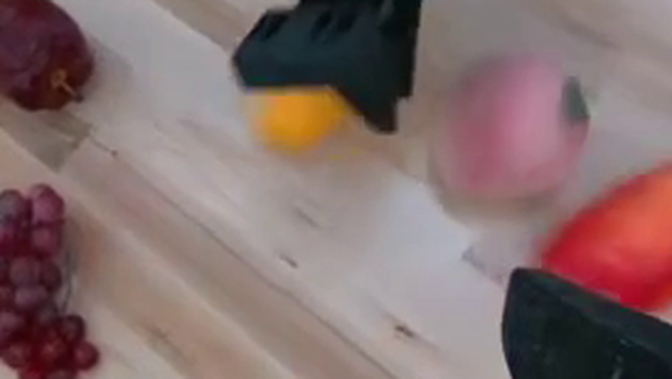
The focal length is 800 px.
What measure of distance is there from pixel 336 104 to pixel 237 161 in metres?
0.073

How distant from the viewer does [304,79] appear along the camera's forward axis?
330 mm

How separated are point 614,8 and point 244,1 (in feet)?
0.723

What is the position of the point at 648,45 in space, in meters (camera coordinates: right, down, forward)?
(0.174, -0.083, 0.498)

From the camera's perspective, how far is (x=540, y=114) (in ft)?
1.502

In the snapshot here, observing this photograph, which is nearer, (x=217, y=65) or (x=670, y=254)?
(x=670, y=254)

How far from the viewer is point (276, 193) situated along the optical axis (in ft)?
1.625

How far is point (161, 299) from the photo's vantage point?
487 mm

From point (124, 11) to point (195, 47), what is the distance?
0.060 meters

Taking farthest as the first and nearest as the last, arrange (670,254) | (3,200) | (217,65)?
(217,65) > (3,200) > (670,254)

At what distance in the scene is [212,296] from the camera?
485 millimetres

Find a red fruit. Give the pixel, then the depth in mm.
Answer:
(653, 235), 406 mm

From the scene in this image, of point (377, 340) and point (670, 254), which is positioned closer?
point (670, 254)

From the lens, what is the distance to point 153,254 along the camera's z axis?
0.493 m

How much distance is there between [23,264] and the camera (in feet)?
1.459

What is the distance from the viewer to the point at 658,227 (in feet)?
1.334

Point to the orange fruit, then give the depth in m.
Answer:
[296,114], 0.462 m

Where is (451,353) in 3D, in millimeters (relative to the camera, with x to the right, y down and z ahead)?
(61, 91, 470)

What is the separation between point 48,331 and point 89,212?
0.270 feet
